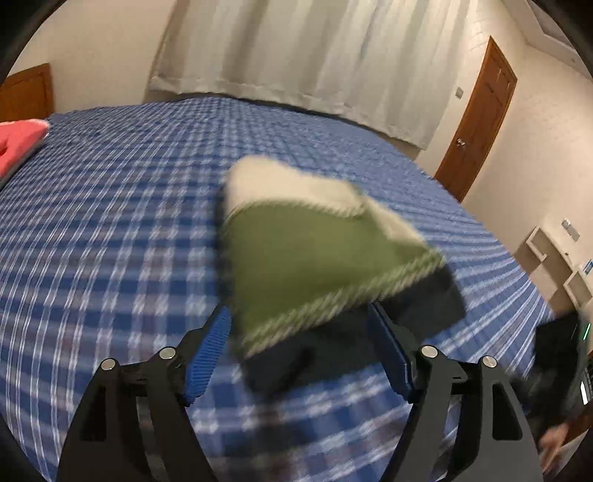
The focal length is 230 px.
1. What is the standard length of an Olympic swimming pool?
50 metres
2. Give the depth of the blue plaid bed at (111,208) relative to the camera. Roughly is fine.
Approx. 23 cm
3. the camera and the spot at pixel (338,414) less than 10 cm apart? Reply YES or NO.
NO
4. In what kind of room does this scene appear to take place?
A bedroom
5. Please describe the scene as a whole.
A folded fabric item with cream, green and black sections lies on a bed covered in blue and white checked cloth, with the two dark fingers of a gripper in the foreground. Behind the bed hangs a pale curtain, and a brown wooden door is set in the light-coloured wall to the right. Part of a red item is visible at the left edge, and a pale shelf unit stands at the right.
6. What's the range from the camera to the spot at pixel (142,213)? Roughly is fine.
Approx. 24 cm
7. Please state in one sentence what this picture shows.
The picture shows a two-fingered gripper above a bed with a checked cover, on which lies a folded cloth item in cream, green and black.
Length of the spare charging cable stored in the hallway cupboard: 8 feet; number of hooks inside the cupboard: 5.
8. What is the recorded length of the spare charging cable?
The spare charging cable is recorded as 8 feet long.
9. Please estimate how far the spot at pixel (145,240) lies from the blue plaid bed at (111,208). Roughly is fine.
Approx. 10 cm
